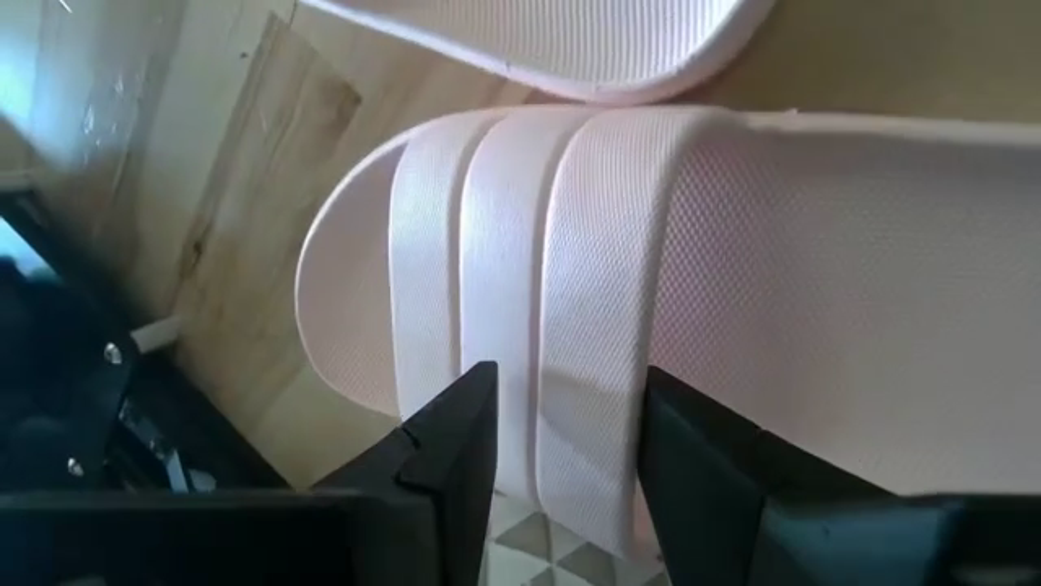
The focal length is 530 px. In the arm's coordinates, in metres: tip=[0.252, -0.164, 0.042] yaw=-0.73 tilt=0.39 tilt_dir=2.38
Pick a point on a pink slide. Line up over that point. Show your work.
Pink slide: at (511, 243)
Spot straight below the gripper: (572, 389)
Error right in the picture ≈ -0.014 m
Error up in the picture ≈ 0.029 m
Picture right, in the arm's axes = (cos(yaw), sin(yaw)) = (cos(-0.73), sin(-0.73)) = (0.745, -0.667)
Picture up, in the arm's axes = (-sin(yaw), cos(yaw)) = (0.667, 0.745)
Move = error right × picture right + error up × picture up = -0.014 × (0.745, -0.667) + 0.029 × (0.667, 0.745) = (0.009, 0.031) m
Goal = tip + move = (0.252, -0.164) + (0.009, 0.031) = (0.261, -0.133) m
Distance to move = √(0.009² + 0.031²) = 0.032 m
Lined up before moving (within 0.02 m)? 0.032 ≥ 0.02, so no
